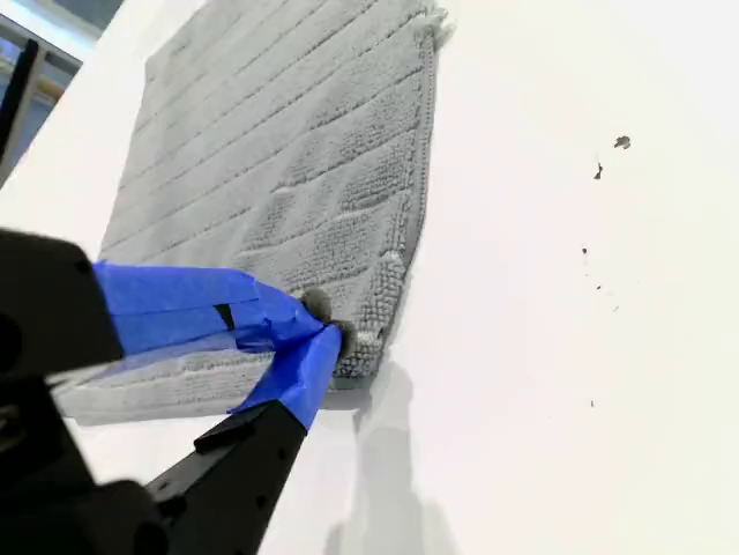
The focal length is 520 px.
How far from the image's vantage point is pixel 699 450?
0.102m

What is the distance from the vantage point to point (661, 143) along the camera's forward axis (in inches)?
4.99

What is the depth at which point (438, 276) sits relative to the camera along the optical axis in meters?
0.161

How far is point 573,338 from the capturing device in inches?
4.97

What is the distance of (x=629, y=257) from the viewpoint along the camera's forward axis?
12.3 cm

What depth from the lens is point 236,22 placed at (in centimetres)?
35.7

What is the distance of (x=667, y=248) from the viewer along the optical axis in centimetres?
11.8

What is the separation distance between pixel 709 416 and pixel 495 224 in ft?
0.236

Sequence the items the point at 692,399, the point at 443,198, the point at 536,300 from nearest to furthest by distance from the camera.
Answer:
1. the point at 692,399
2. the point at 536,300
3. the point at 443,198

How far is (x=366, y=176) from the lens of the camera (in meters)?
0.198

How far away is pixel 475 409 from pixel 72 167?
55.3 cm

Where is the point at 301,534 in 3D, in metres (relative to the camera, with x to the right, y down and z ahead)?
(-0.022, 0.080, 0.163)

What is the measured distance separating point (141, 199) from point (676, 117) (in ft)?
1.070

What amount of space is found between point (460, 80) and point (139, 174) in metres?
0.279

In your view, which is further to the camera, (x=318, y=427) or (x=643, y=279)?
(x=318, y=427)

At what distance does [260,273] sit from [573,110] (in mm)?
136

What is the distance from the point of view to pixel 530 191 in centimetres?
14.8

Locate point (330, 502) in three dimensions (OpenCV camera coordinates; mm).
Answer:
(-13, 69, 160)

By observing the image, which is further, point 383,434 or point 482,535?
point 383,434

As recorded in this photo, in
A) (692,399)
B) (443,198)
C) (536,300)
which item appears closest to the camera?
(692,399)

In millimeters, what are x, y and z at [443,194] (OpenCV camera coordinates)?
(23, -27, 170)

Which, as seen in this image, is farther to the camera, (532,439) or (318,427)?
(318,427)

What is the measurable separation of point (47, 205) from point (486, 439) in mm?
587
